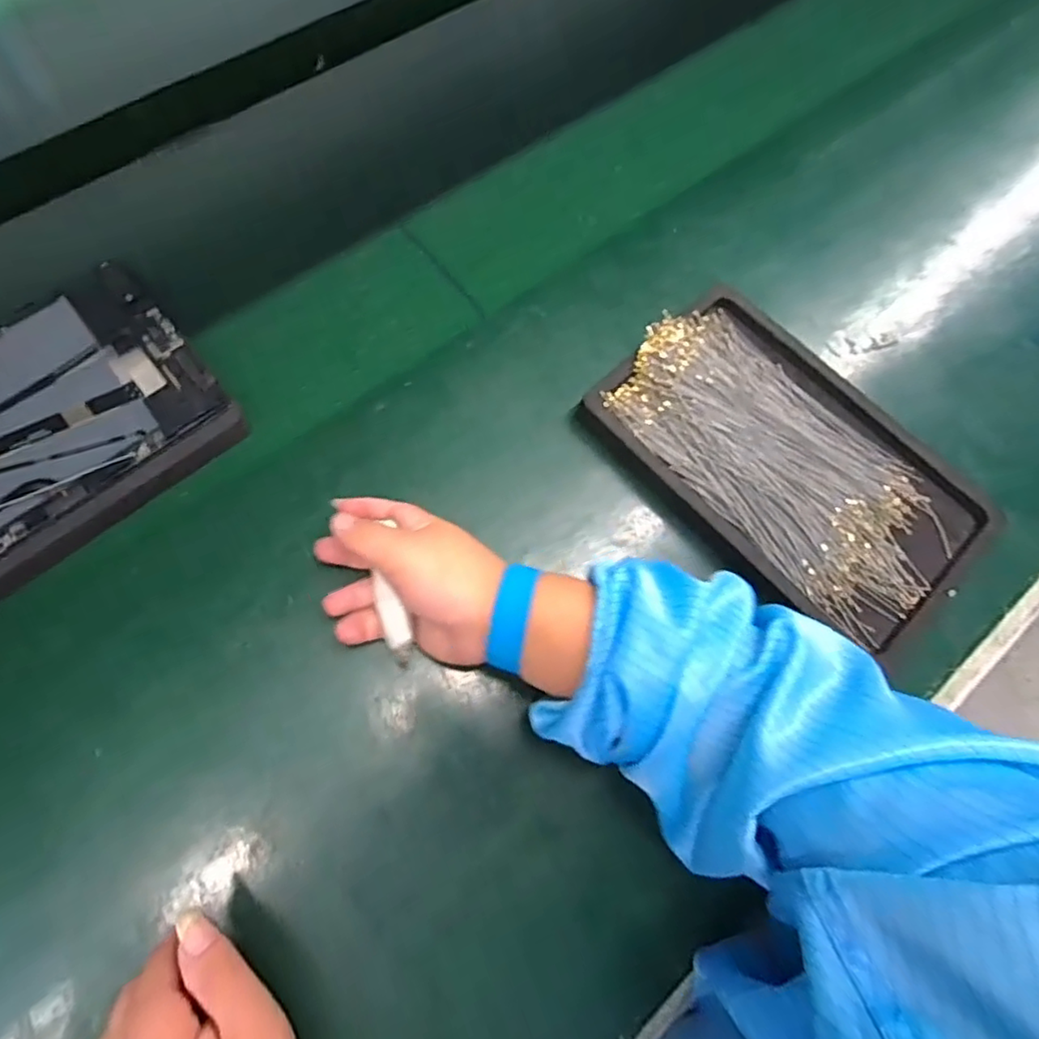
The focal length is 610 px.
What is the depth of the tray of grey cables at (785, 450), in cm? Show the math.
Edge pixels: (646, 329), (940, 594)
True size ≈ 26.4 cm
Size in pixels = sqrt((940 - 646)^2 + (594 - 329)^2) = 396 px
Depth = focal length * true size / size in pixels = 610 * 26.4 / 396 = 40.7 cm
